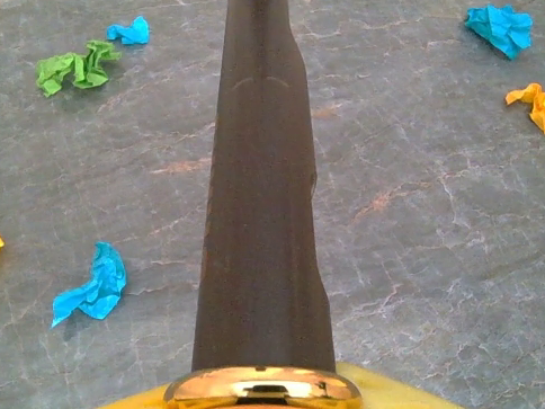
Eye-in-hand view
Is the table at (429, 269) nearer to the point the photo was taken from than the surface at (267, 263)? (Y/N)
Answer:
N
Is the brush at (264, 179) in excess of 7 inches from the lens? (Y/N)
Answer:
N
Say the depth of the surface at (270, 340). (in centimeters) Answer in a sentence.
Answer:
The camera sees the surface at (270, 340) at a depth of 6.6 centimeters.
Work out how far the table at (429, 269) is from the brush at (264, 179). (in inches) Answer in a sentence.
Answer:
The actual distance between the table at (429, 269) and the brush at (264, 179) is close to 11.3 inches.
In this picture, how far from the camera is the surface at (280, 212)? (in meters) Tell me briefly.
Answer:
The depth of the surface at (280, 212) is 0.079 meters.
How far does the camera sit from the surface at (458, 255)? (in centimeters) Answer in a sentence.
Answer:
From the viewpoint of this photo, the surface at (458, 255) is 34.7 centimeters away.
